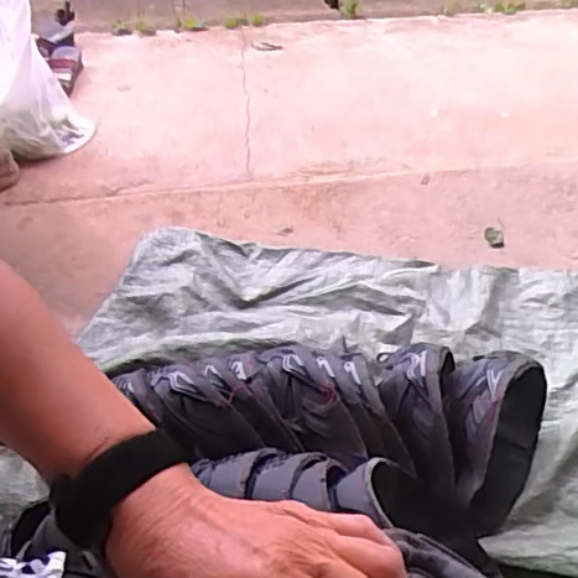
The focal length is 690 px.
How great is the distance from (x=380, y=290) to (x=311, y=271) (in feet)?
0.421

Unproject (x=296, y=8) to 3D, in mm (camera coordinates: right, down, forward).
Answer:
(24, -879, 2145)

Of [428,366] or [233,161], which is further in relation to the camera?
[233,161]

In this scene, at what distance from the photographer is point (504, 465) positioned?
895mm

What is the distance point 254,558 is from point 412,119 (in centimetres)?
146.8

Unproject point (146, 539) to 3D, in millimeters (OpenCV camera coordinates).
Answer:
(-61, 107, 297)

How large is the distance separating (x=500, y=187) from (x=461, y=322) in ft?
1.405

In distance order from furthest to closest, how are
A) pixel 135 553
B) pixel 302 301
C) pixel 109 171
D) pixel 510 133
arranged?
1. pixel 510 133
2. pixel 109 171
3. pixel 302 301
4. pixel 135 553

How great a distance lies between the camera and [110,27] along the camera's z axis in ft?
6.085

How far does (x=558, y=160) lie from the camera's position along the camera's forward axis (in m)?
1.479

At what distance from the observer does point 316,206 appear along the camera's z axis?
128.7 centimetres

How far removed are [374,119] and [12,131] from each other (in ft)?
2.654

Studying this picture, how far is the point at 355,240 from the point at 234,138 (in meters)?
0.453

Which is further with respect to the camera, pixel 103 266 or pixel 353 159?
pixel 353 159

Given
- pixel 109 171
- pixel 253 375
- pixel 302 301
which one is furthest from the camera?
pixel 109 171

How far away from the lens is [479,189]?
133.1cm

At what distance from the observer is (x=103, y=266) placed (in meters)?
1.157

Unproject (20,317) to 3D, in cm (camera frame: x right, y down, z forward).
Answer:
(-13.3, 1.4, 34.4)

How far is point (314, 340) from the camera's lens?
98.4cm

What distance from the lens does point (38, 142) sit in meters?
1.371

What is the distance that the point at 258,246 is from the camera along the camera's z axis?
3.854ft

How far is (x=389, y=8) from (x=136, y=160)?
1.137 m

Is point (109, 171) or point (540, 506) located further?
point (109, 171)
